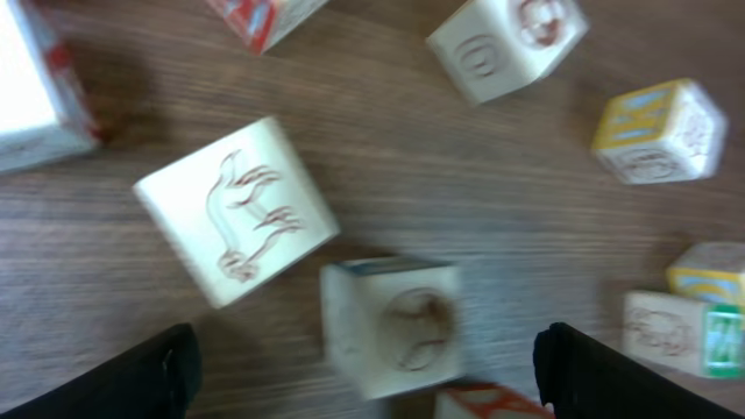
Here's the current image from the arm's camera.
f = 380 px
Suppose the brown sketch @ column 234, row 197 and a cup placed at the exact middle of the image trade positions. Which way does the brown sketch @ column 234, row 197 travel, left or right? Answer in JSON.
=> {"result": "right"}
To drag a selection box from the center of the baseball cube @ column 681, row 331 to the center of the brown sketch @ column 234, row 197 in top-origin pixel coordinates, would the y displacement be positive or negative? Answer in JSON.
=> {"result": "negative"}
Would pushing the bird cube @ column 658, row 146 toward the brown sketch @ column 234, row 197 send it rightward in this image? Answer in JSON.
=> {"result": "no"}
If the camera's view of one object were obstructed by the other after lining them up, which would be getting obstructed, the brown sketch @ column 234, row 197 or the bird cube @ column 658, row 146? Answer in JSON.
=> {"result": "the bird cube"}
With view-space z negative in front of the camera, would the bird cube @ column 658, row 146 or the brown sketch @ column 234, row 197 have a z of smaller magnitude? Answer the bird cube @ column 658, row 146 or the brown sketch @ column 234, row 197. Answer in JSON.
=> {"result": "the brown sketch"}
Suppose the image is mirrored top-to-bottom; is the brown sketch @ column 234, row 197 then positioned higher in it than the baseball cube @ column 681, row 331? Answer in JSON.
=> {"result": "no"}
